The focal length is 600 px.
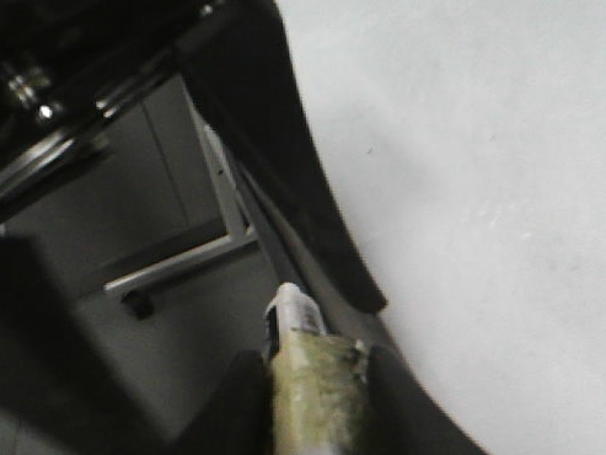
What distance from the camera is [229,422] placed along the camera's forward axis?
81mm

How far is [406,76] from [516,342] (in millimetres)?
123

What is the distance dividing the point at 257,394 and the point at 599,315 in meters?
0.137

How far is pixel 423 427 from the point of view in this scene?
3.04 inches

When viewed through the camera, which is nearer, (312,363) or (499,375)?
(312,363)

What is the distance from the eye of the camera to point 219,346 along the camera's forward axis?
122.3 cm

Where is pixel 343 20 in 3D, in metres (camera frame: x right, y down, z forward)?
(0.020, -0.102, 0.298)

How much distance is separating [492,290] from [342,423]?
14.2cm

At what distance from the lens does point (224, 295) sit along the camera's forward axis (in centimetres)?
129.5

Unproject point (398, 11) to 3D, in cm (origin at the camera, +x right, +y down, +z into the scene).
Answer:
(4.3, -9.8, 27.3)

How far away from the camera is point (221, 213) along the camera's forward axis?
123.9 cm

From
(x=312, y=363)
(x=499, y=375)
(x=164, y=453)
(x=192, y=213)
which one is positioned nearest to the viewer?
(x=164, y=453)

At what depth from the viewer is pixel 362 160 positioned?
0.269m

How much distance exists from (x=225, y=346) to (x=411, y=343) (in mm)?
1029

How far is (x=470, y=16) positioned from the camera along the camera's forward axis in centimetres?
24.4

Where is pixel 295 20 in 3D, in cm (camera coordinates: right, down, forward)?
(-0.4, -11.1, 32.4)

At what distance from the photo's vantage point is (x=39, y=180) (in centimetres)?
14.6

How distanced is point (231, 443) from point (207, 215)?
1.176 m

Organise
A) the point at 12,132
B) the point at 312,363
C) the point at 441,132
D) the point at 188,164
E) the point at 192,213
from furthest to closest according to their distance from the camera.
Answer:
the point at 192,213
the point at 188,164
the point at 441,132
the point at 12,132
the point at 312,363

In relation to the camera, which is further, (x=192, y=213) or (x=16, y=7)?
(x=192, y=213)

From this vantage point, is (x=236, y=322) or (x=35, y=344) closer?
(x=35, y=344)

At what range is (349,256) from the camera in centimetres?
15.2
